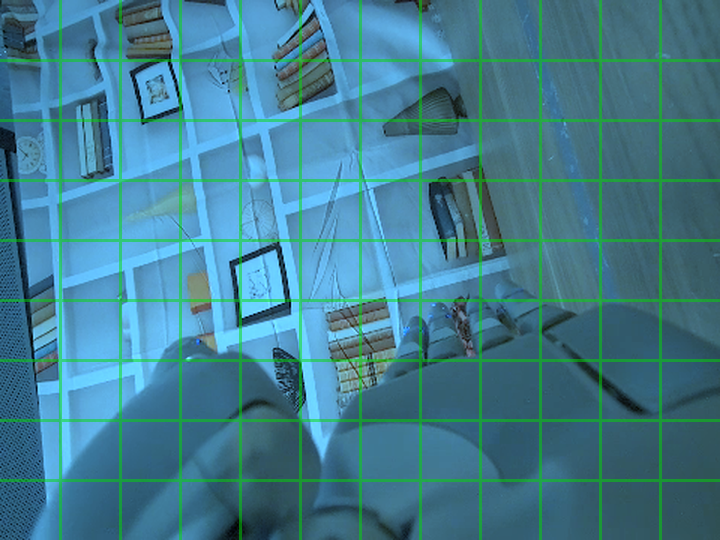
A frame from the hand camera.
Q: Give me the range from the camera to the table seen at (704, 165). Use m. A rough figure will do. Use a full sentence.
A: Measured from the camera, the table seen at (704, 165) is 0.13 m away.
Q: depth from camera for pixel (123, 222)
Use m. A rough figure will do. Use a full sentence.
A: Along the camera's viewing axis, pixel (123, 222) is 0.68 m out.
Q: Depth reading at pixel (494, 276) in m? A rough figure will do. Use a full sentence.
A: The picture puts pixel (494, 276) at a depth of 0.49 m.
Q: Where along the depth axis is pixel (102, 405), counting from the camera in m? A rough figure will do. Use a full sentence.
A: Pixel (102, 405) is at a depth of 0.63 m.
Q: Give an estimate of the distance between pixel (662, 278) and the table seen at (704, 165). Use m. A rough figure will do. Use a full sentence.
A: The segment joining pixel (662, 278) and the table seen at (704, 165) has a length of 0.06 m.
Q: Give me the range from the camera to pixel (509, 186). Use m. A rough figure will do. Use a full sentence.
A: The camera depth at pixel (509, 186) is 0.40 m.
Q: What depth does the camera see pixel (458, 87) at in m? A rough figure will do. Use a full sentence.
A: As far as I can tell, pixel (458, 87) is 0.54 m from the camera.
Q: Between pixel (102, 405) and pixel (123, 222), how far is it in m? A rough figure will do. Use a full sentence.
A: Measured in 3D, the distance from pixel (123, 222) to pixel (102, 405) is 0.30 m.
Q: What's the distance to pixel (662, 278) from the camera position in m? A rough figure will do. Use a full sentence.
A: Along the camera's viewing axis, pixel (662, 278) is 0.17 m out.
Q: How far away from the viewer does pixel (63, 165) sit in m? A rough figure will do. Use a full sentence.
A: The picture puts pixel (63, 165) at a depth of 0.74 m.
